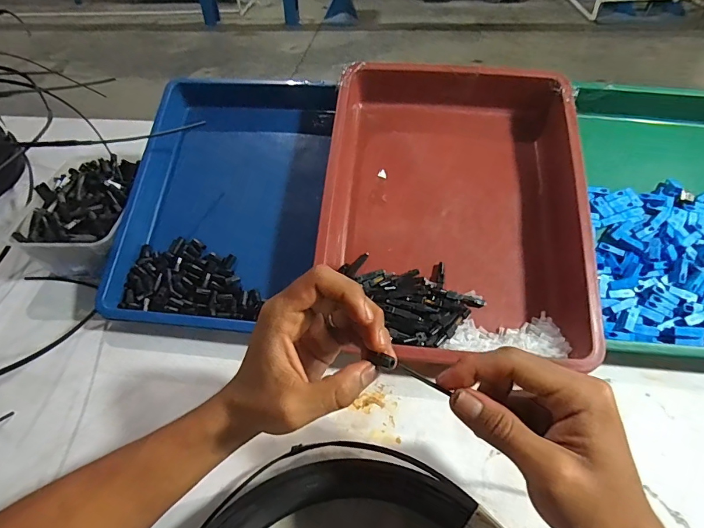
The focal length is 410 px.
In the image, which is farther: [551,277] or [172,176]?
[172,176]

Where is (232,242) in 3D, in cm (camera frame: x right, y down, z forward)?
(-14.0, -2.5, 46.6)

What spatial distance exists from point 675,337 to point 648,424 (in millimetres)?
89

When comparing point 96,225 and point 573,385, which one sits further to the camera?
point 96,225

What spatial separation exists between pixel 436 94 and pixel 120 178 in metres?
0.410

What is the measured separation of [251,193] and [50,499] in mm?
347

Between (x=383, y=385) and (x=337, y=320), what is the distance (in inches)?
5.12

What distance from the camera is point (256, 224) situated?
47.5 cm

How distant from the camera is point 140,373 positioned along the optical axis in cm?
39.1

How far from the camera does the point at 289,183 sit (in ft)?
1.622

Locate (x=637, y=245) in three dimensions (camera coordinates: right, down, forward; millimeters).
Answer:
(298, -20, 438)

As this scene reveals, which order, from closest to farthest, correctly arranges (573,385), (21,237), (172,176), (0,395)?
(573,385) < (0,395) < (21,237) < (172,176)

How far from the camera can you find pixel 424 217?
18.68 inches

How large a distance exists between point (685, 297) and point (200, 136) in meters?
0.567

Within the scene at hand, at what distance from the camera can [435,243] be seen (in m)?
0.460

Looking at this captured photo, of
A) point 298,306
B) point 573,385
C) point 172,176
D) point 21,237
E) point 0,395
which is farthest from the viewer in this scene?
point 172,176

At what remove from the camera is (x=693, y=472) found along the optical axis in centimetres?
33.7

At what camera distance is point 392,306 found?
418 millimetres

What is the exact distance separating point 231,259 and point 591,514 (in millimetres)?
381

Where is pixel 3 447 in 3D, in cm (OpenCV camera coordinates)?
(-30.2, 15.8, 34.0)

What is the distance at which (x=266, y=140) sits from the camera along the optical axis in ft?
1.693

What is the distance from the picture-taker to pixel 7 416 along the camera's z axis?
35.9cm

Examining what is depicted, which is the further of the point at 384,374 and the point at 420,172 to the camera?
the point at 420,172
